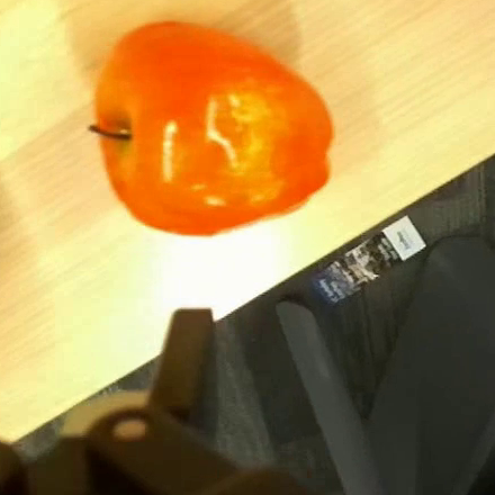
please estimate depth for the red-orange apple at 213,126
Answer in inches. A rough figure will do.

10 inches

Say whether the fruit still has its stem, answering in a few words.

Yes, it does.

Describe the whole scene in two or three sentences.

A shiny red-orange apple with a short dark stem lies on a light wooden surface, with a bright glare beside it. Beyond the edge of the surface is a dark area with grey shapes and a small item with a printed, colourful part and a white part. Dark, blurry parts, probably of the gripper, show at the bottom left.

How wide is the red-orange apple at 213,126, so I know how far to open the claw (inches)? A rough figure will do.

3 inches

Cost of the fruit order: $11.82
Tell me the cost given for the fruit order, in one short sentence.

The fruit order costs $11.82.

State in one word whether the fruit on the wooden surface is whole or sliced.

Whole

